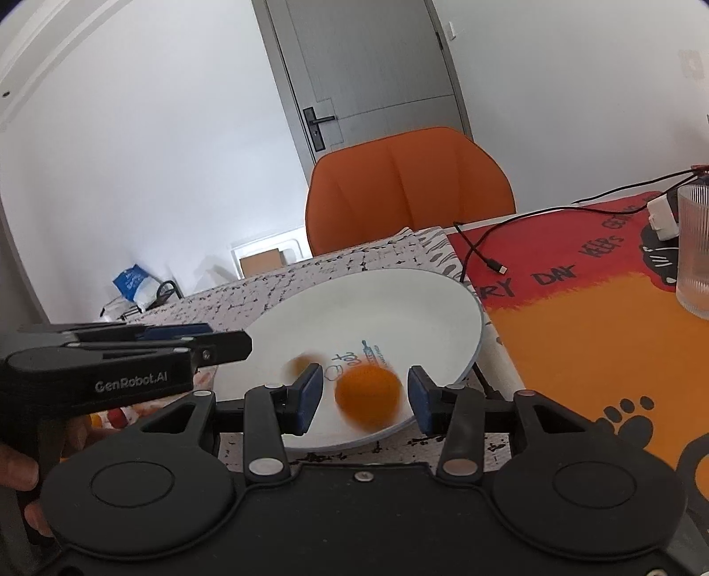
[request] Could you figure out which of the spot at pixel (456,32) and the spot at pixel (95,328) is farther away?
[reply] the spot at pixel (456,32)
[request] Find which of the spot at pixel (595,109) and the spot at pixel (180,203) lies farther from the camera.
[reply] the spot at pixel (180,203)
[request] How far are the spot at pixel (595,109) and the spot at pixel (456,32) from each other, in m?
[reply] 0.96 m
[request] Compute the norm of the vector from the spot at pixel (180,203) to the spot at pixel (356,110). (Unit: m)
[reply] 1.11 m
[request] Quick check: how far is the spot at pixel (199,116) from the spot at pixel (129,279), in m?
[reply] 1.05 m
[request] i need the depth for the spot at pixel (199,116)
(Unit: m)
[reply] 1.43 m
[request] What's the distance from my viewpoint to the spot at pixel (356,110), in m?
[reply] 1.46 m
